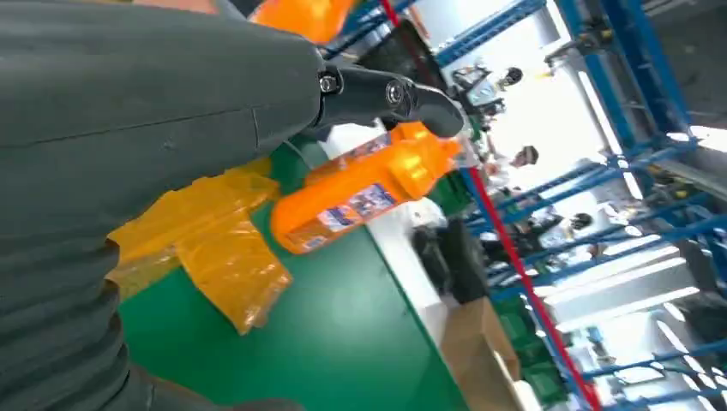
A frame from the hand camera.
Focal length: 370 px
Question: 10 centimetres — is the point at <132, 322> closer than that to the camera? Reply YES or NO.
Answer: NO

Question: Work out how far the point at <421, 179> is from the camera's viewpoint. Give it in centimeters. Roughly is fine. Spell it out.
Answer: Forty-seven centimetres

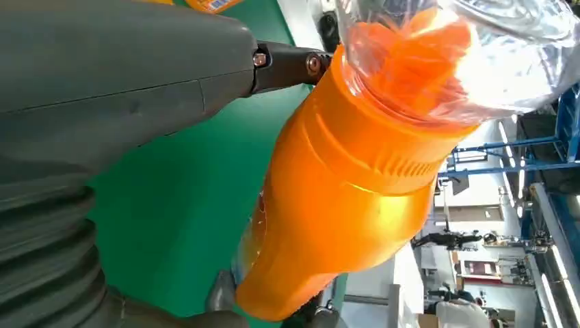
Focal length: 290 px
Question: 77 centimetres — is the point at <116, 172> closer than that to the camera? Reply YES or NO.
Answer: YES

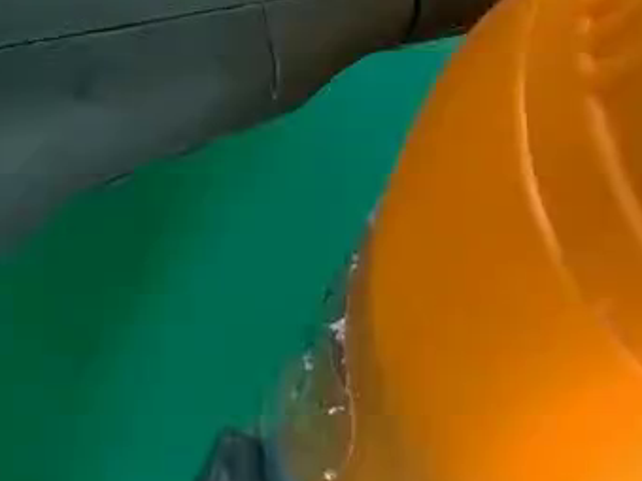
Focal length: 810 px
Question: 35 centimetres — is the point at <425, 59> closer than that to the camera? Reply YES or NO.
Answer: NO

